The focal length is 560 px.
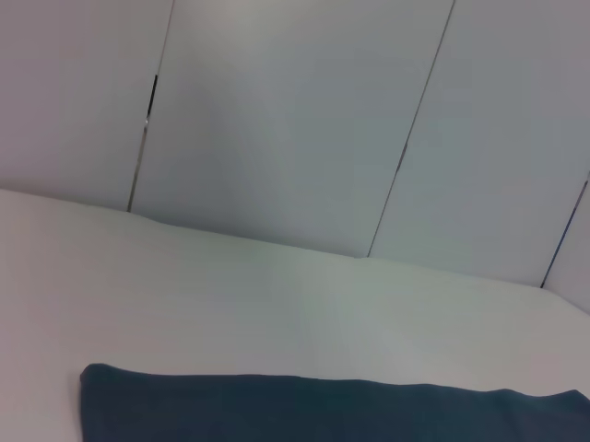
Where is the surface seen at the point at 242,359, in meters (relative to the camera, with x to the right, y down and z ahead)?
(-0.041, 0.121, 0.506)

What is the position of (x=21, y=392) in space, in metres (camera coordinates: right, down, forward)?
(-0.182, 0.114, 0.385)

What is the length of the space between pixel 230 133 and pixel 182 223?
153mm

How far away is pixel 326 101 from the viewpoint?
2.759 ft

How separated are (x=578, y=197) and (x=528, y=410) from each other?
1.876 ft

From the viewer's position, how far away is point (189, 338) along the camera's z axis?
0.515 metres

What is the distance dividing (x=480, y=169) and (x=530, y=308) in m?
0.240

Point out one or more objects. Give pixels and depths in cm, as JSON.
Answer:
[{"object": "grey panelled wall", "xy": [295, 119], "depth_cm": 83.7}]

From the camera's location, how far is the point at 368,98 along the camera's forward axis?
0.856 m

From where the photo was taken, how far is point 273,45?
796 millimetres

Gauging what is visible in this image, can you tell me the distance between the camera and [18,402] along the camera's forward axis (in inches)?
14.79

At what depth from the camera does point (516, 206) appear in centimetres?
98.5

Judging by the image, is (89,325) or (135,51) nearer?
(89,325)

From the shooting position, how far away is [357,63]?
834mm

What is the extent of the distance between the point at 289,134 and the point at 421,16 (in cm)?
26.0

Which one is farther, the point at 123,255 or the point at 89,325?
the point at 123,255

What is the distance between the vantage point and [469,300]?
0.860 meters
